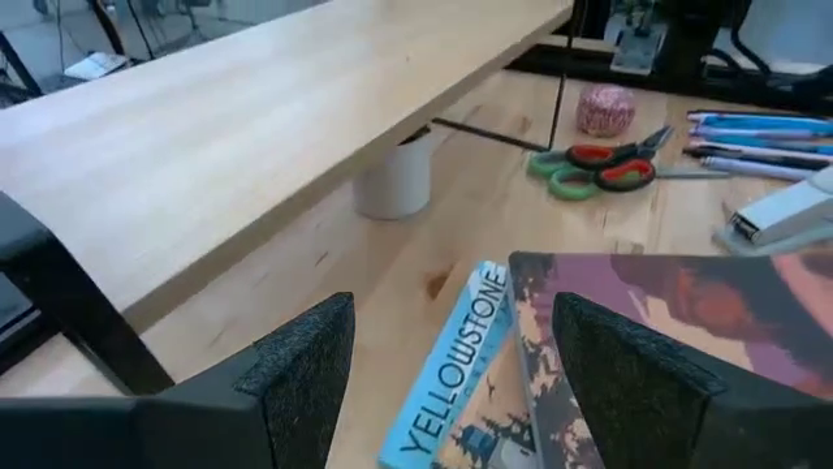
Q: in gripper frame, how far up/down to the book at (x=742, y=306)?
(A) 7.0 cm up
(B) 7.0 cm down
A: B
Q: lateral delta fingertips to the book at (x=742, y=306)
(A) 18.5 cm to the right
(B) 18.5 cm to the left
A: A
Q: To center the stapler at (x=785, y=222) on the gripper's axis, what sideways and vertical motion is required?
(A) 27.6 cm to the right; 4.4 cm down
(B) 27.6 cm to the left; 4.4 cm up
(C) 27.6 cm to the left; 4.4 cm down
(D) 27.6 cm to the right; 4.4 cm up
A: A
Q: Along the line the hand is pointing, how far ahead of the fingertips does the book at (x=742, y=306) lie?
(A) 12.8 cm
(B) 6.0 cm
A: A
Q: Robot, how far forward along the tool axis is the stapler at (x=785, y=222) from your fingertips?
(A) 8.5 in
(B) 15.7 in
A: A
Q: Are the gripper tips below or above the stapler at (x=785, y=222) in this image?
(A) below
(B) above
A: A
